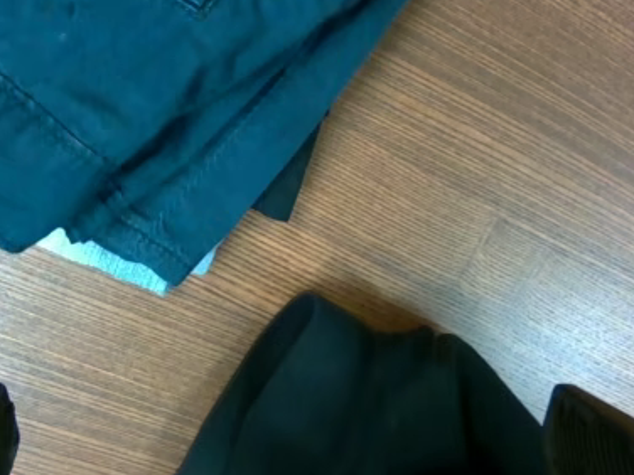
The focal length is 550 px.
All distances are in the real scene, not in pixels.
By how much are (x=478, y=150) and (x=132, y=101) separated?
0.583 ft

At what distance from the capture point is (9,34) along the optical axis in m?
0.153

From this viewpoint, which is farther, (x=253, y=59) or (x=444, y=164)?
(x=444, y=164)

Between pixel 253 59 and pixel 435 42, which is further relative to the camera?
pixel 435 42

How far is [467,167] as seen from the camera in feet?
0.902

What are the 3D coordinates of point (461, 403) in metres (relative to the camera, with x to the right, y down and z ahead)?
(0.069, 0.080, 0.270)

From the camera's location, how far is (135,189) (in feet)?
0.590

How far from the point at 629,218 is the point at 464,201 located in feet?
0.319

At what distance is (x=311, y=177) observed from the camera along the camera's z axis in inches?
10.17

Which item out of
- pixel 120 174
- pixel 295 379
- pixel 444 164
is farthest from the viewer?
pixel 444 164

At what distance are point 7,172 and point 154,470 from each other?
0.592 feet

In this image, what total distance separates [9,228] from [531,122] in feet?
0.783

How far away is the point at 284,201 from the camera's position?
227 millimetres

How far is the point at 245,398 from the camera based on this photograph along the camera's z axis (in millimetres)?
257

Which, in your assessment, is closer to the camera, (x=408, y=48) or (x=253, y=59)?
(x=253, y=59)

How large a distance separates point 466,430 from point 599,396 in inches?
4.04

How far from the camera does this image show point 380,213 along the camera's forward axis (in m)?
0.270

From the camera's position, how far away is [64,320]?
24.7 centimetres

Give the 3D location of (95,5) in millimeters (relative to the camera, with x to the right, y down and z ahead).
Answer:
(-66, -69, 157)

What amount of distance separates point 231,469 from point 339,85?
0.180 metres

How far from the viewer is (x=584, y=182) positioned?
0.291 meters

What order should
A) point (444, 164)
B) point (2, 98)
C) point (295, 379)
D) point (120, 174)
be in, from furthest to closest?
1. point (444, 164)
2. point (295, 379)
3. point (120, 174)
4. point (2, 98)

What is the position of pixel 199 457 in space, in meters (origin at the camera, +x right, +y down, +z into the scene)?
(-0.056, 0.104, 0.258)
